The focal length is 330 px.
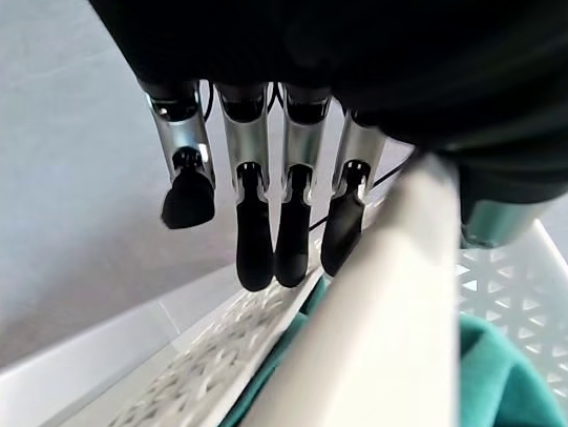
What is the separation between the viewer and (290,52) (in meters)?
0.058

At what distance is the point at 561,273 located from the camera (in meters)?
0.166

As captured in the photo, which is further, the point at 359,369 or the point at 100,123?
the point at 100,123

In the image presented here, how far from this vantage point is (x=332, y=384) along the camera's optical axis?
0.168ft

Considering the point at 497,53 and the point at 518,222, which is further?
the point at 518,222

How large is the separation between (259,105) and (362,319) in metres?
0.097

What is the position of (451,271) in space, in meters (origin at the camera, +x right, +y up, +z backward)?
(0.039, -0.014, -0.076)

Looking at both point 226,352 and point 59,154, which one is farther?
point 59,154

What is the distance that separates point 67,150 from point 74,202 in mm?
88

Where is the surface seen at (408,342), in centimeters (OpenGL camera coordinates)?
(2.3, -2.4, -6.1)

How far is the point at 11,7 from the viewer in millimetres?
588

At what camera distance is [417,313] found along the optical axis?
0.065 meters

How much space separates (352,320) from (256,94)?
8.6 cm

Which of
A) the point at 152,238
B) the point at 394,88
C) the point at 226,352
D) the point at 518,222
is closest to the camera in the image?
the point at 394,88

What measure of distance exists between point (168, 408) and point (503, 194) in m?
0.131

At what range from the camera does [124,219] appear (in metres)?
0.556

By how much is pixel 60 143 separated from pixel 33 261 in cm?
21.2

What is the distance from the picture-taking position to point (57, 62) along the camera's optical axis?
575mm

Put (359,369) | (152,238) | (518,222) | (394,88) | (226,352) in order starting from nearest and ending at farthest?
(359,369) → (394,88) → (518,222) → (226,352) → (152,238)

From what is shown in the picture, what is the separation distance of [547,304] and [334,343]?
0.174m

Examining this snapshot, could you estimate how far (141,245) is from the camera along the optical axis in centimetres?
55.1

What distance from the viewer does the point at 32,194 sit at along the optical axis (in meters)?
0.581

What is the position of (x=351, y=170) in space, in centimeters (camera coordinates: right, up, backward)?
(2.9, 1.8, -14.5)
